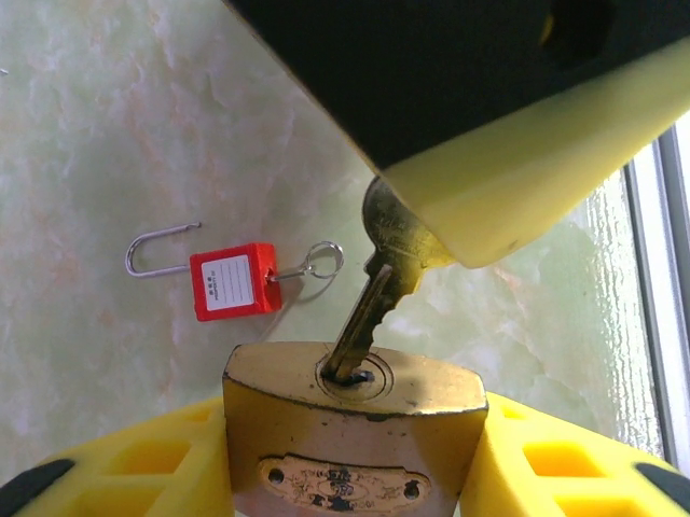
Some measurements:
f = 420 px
Q1. Which of pixel x=369, y=405 or the red padlock at x=232, y=282 is the shorter distance from the camera?
A1. Pixel x=369, y=405

Q2. Which of the key at x=380, y=282 or pixel x=88, y=241 is the shorter distance from the camera?
A2. The key at x=380, y=282

Q3. Which of the brass padlock at x=350, y=431 or pixel x=36, y=214 is the shorter distance from the camera?
A3. The brass padlock at x=350, y=431

Q4. Which of pixel x=19, y=381 or pixel x=419, y=394 is the shorter distance from the camera?
A4. Pixel x=419, y=394

Q5. Which of pixel x=463, y=472 or pixel x=149, y=91 is the shorter distance from the camera?
A5. Pixel x=463, y=472

